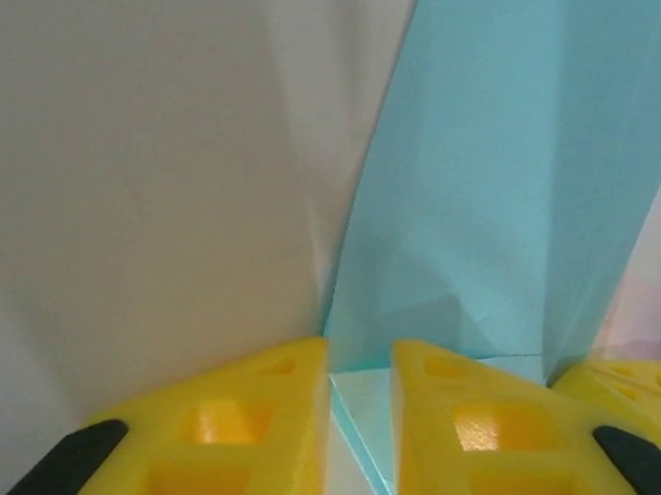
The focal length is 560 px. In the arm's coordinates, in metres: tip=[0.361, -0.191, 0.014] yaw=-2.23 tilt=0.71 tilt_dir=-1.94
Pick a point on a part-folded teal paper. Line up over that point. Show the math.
Part-folded teal paper: at (566, 23)
Where the gripper would land: (348, 358)
Error right in the image ≈ 0.053 m
Error up in the image ≈ 0.055 m
Image right, in the arm's axes = (cos(yaw), sin(yaw)) = (cos(-2.23), sin(-2.23)) = (-0.612, -0.790)
Image up, in the arm's axes = (-sin(yaw), cos(yaw)) = (0.790, -0.612)
Move = error right · image right + error up · image up = 0.053 · (-0.612, -0.790) + 0.055 · (0.790, -0.612) = (0.011, -0.076) m
New position = tip + move = (0.361, -0.191) + (0.011, -0.076) = (0.372, -0.267) m
Distance to move = √(0.011² + (-0.076)²) = 0.077 m
Lined up before the move (within 0.02 m)? 0.077 ≥ 0.02, so no
